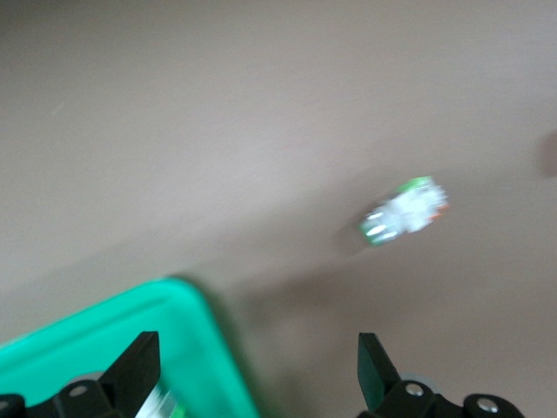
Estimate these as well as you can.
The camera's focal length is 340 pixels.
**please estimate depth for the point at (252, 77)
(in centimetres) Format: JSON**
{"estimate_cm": 27.3}

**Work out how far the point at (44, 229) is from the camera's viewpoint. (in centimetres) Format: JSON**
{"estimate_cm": 28.6}

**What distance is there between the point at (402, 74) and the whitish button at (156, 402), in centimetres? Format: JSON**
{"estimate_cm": 34.3}

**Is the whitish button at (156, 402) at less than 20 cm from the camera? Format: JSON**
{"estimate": false}

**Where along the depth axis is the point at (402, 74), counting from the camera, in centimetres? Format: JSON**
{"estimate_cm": 27.2}

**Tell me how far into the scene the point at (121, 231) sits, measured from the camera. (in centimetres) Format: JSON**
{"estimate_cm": 28.6}

